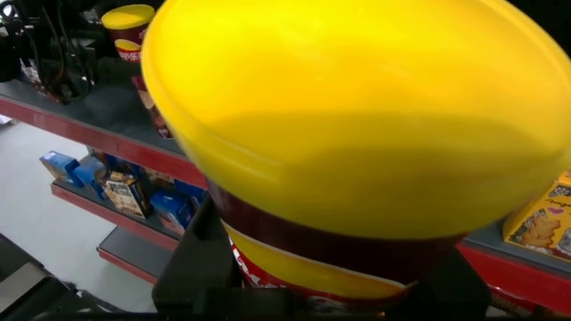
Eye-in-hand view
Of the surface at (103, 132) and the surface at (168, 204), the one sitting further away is the surface at (168, 204).
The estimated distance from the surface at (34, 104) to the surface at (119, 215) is 38 centimeters.
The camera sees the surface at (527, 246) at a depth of 33 centimeters.
